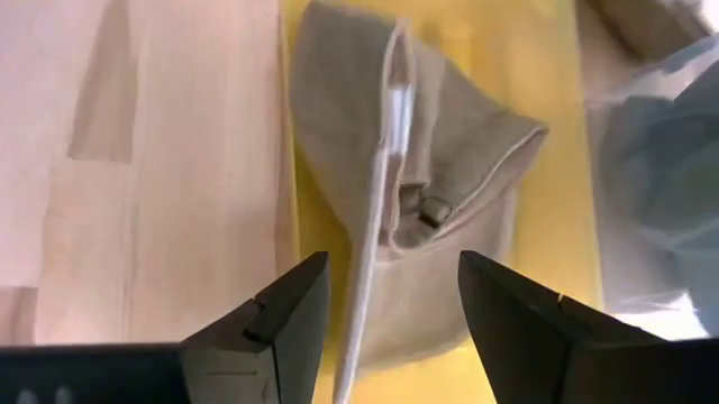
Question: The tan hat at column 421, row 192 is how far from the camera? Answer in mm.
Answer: roughly 237 mm

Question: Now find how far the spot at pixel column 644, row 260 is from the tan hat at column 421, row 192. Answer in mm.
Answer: roughly 237 mm

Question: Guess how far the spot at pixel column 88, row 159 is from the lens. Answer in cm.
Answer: roughly 20.0 cm

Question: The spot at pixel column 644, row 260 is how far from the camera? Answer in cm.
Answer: roughly 32.2 cm

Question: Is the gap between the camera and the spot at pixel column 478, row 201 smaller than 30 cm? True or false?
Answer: true

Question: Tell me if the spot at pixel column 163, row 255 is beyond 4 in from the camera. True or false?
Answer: true

